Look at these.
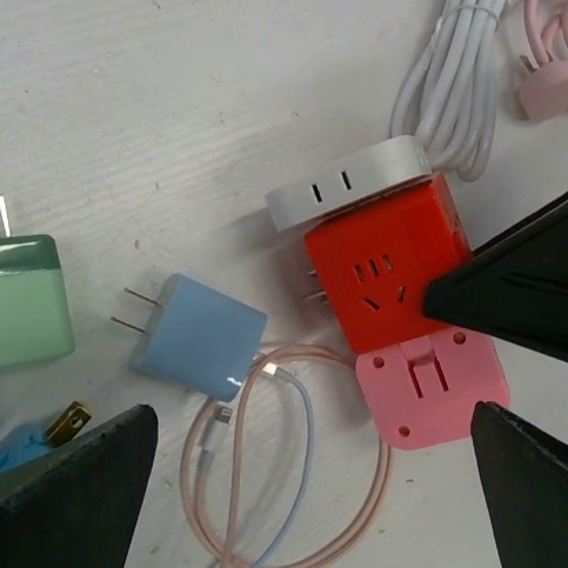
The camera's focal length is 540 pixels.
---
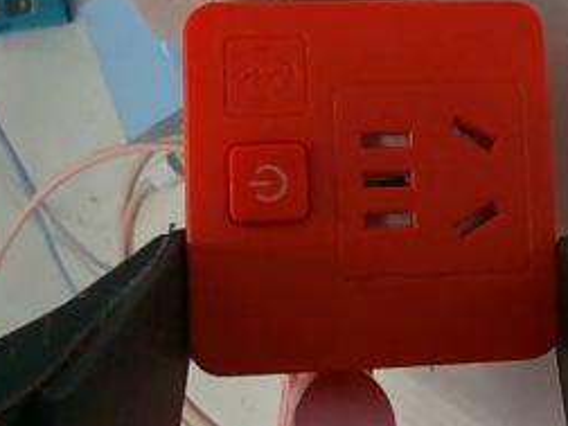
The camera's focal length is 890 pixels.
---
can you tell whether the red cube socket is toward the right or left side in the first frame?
right
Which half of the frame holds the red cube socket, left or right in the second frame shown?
right
